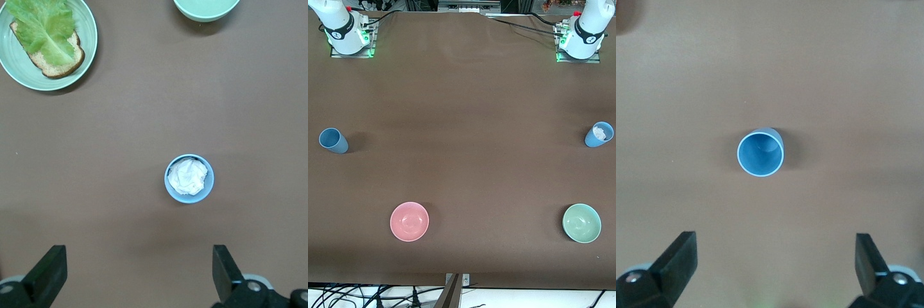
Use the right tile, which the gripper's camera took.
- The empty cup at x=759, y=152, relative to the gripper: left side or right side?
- Left
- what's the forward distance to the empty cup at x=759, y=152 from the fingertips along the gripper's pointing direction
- About 388 millimeters
